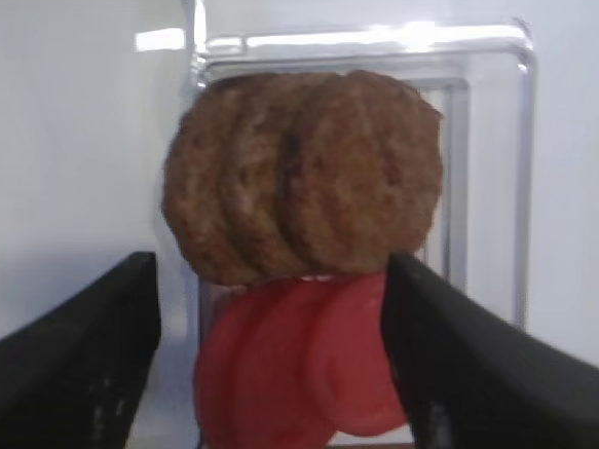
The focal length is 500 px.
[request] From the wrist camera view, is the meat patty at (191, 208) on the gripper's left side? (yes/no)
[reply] Yes
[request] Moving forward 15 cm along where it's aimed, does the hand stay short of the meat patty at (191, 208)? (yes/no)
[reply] No
